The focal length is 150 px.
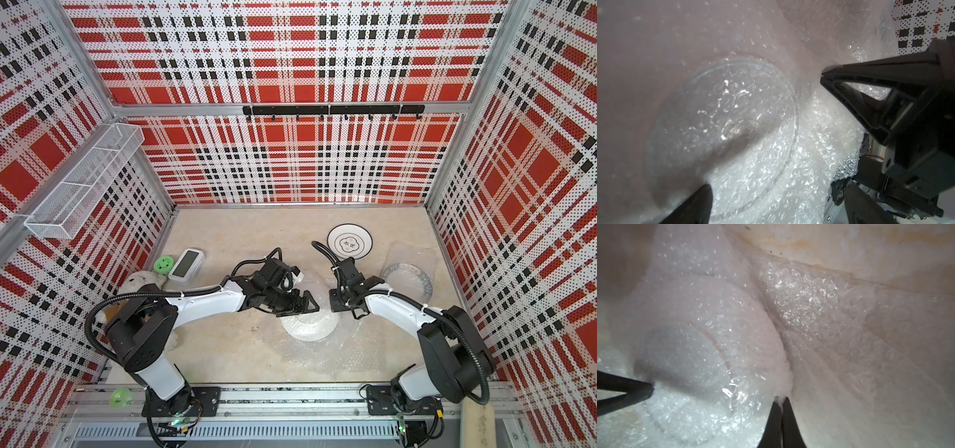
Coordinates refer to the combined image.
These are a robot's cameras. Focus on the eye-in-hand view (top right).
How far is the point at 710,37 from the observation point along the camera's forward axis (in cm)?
9.0

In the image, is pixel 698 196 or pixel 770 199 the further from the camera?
pixel 770 199

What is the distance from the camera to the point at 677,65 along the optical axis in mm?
84

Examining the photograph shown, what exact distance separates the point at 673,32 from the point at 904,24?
594 millimetres

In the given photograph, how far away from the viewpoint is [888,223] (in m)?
0.064

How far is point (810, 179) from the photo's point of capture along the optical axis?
185mm

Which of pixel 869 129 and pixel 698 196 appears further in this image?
pixel 869 129

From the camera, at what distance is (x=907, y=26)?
1.395 feet

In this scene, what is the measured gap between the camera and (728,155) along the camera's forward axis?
0.399 ft

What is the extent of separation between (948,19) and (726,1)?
57.0 centimetres

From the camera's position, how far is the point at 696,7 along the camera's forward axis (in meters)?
0.083

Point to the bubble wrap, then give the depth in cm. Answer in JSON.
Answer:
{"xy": [822, 134], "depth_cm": 18.2}

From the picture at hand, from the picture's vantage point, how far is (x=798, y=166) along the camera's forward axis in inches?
6.51

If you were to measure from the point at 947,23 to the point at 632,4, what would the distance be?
61.7cm

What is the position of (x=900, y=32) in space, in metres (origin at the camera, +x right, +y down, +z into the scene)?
(0.378, -0.226, 0.440)

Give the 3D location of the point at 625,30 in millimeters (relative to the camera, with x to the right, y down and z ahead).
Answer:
(-71, -36, 70)

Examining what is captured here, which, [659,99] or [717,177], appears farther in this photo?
[717,177]
